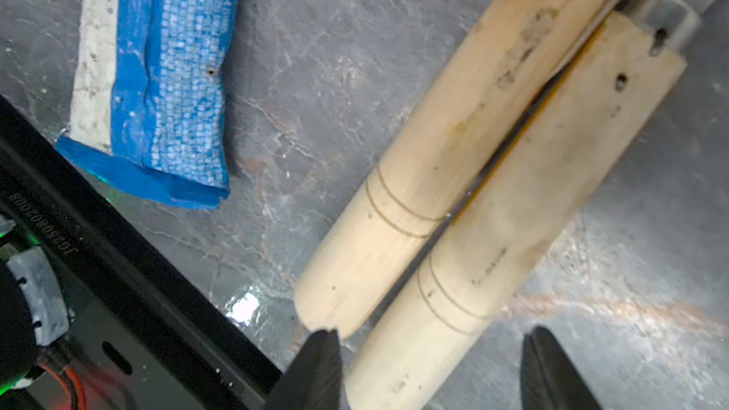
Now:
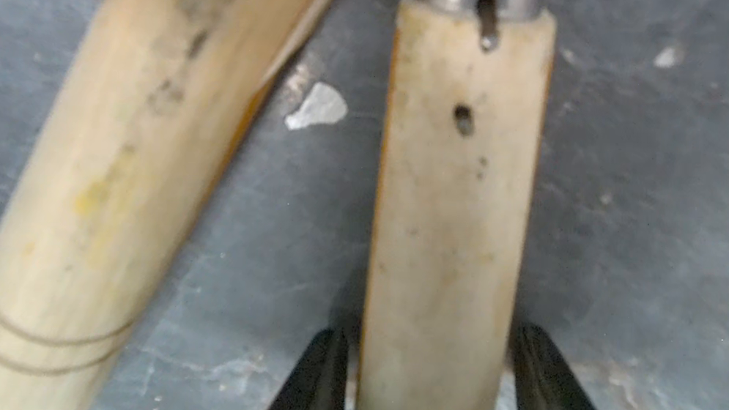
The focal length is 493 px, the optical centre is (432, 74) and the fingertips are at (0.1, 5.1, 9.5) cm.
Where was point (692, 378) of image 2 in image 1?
out of view
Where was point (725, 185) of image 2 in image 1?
out of view
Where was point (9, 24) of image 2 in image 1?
[383, 37]
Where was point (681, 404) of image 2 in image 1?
out of view
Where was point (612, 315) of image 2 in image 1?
out of view
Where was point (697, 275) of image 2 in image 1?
out of view
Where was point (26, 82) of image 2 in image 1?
[383, 69]
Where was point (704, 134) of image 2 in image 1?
out of view
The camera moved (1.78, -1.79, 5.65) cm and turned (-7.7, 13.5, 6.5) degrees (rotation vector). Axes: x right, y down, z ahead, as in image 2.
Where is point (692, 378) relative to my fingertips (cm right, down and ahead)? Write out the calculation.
Same point in image 1: out of view, so can't triangulate
Depth ~ 9.7 cm
Right of the camera ~ 5.1 cm
Down from the camera ~ 5.6 cm
Offset = (right, down, depth) - fingertips = (5.1, 5.6, 9.7) - (0.1, 5.1, 9.5) = (5.0, 0.5, 0.2) cm
Would the fingertips close on that exact spot? no
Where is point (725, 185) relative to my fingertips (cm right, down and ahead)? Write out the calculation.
Same point in image 1: out of view, so can't triangulate
Depth ~ 8.3 cm
Right of the camera ~ 5.0 cm
Down from the camera ~ 1.7 cm
Offset = (right, down, depth) - fingertips = (5.0, 1.7, 8.3) - (0.1, 5.1, 9.5) = (4.9, -3.4, -1.2) cm
Would the fingertips close on that exact spot? no
